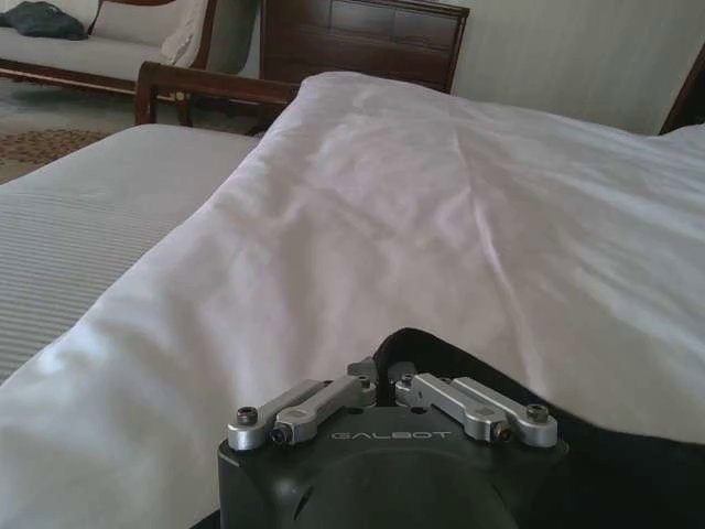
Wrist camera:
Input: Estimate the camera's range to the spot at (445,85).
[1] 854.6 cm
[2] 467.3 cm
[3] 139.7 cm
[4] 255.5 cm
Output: [4]
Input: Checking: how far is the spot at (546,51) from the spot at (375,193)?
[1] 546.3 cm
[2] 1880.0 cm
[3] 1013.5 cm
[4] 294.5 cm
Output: [4]
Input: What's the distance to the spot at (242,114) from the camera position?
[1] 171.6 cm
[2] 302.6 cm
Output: [2]
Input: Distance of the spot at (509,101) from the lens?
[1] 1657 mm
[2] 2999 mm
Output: [2]
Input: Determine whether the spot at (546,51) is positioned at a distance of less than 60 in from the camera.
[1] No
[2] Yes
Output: [1]
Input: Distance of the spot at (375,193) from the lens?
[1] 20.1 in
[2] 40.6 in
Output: [1]
